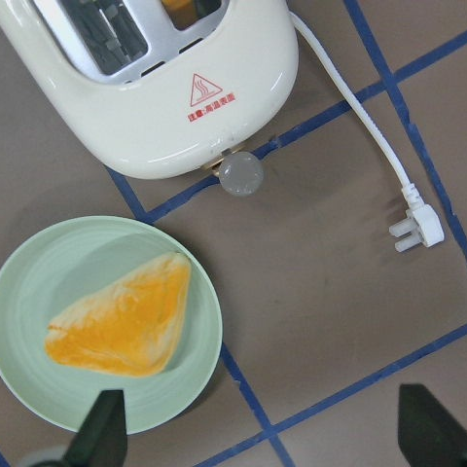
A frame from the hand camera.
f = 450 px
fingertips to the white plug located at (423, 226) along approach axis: 9 inches
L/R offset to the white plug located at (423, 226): 6 inches to the right
